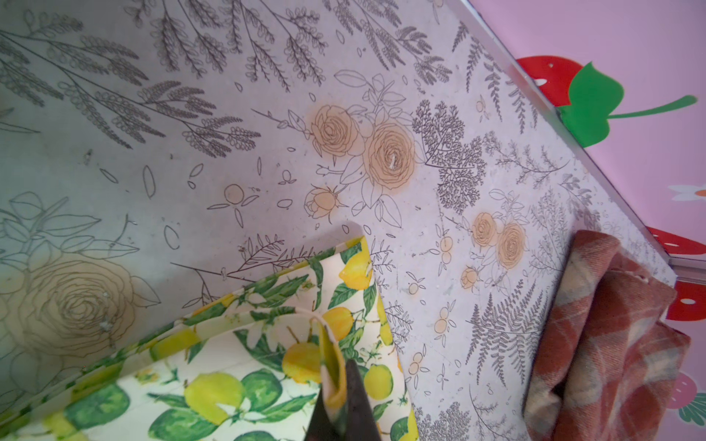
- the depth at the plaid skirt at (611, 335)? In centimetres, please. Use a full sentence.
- The depth of the plaid skirt at (611, 335) is 23.9 centimetres.
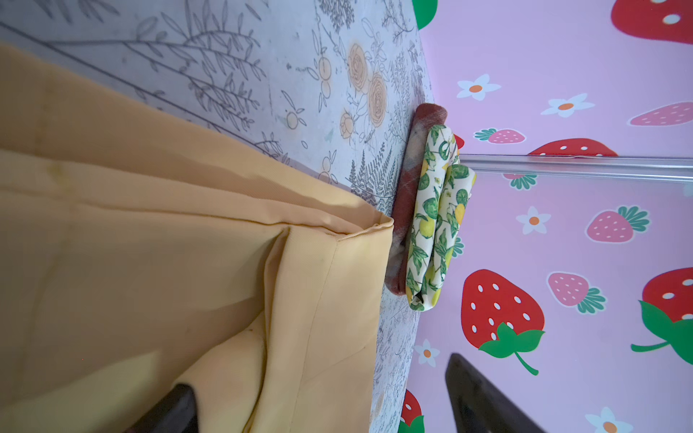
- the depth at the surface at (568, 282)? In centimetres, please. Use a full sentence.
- The depth of the surface at (568, 282) is 52.4 centimetres.
